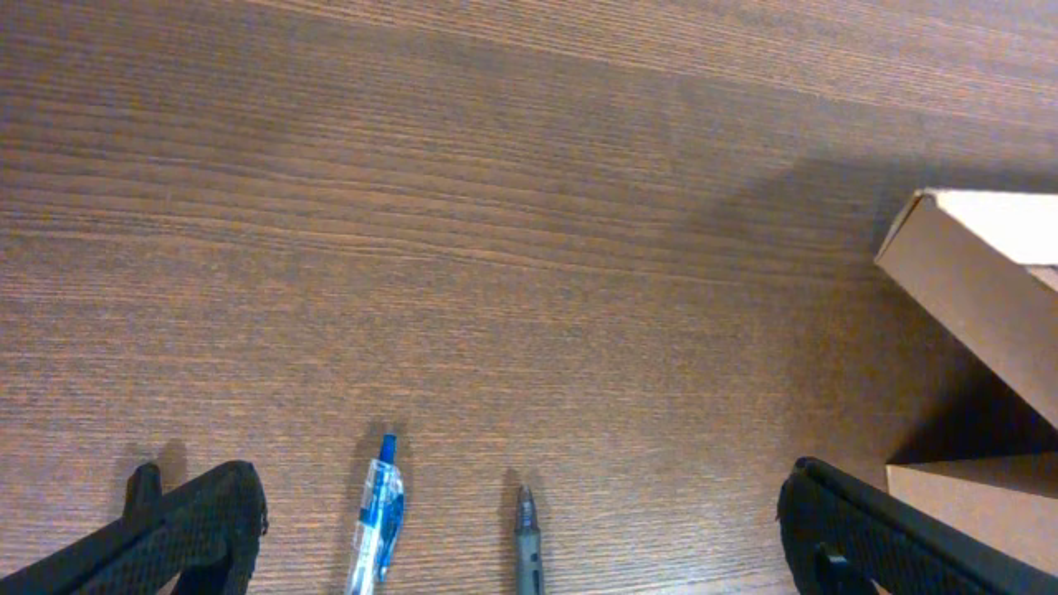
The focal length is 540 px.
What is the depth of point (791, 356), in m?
0.26
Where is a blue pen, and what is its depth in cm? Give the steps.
Pixel: (381, 523)
Edges: (359, 512), (402, 521)
Size in pixels = √((402 - 359)² + (521 - 512)²) = 44 px
Physical size ≈ 1.7 cm
Distance from the camera = focal length × physical size / size in pixels = 540 × 1.7 / 44 = 20.9 cm
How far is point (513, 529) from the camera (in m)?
0.22
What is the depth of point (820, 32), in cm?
28.9
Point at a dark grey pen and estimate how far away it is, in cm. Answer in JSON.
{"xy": [526, 529], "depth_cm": 21.7}
